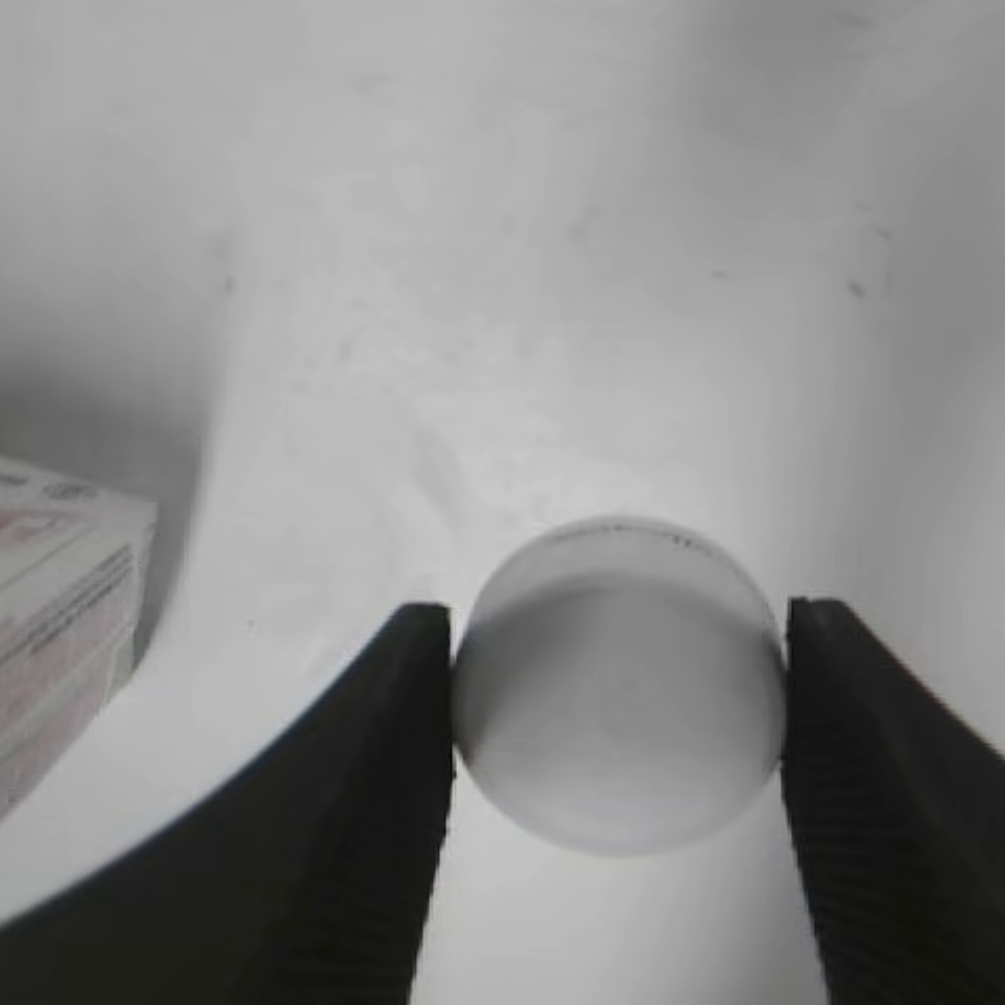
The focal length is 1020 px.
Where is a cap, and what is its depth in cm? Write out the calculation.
Pixel: (616, 681)
Edges: (618, 518), (618, 855)
Span in the image = 855 - 518 = 337 px
Physical span: about 4.0 cm
Depth = focal length * physical span / span in the image = 1020 * 4.0 / 337 = 12.1 cm
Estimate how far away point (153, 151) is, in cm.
25.2
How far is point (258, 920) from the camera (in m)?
0.06
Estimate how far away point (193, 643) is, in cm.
28.3
